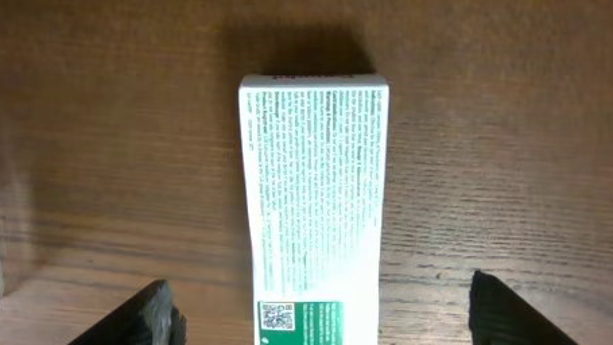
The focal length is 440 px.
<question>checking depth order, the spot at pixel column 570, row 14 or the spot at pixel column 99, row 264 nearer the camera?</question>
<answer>spot at pixel column 570, row 14</answer>
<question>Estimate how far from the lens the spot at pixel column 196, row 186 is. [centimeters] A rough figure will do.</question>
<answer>19</answer>
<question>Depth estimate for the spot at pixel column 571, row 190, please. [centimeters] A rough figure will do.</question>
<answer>19</answer>
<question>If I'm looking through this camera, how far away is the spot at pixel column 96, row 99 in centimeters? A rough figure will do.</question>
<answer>17</answer>
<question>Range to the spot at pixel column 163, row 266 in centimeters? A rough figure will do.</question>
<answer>20</answer>
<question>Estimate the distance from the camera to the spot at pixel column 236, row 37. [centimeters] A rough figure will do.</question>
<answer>17</answer>
